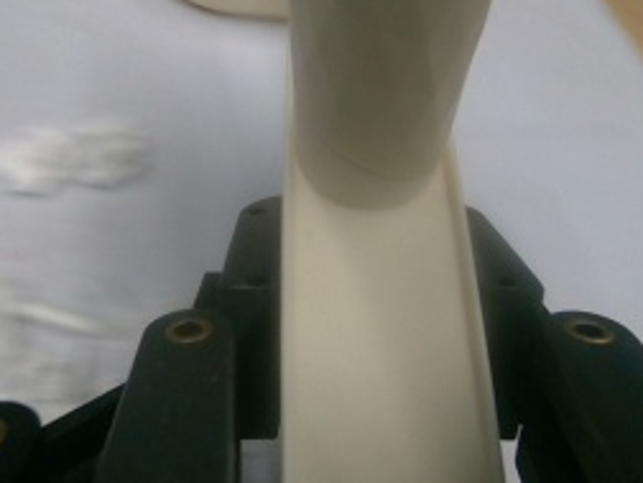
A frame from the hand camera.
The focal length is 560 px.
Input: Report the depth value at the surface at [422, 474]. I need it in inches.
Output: I'd say 2.7 inches.
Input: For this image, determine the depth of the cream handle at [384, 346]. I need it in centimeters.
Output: The depth is 7.6 centimeters.
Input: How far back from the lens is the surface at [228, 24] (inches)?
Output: Approximately 7.9 inches.
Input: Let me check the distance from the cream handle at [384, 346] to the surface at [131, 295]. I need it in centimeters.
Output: The distance is about 8.7 centimeters.
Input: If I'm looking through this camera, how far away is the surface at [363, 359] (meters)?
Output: 0.075 meters from the camera.
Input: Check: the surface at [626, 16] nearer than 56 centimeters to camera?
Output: Yes
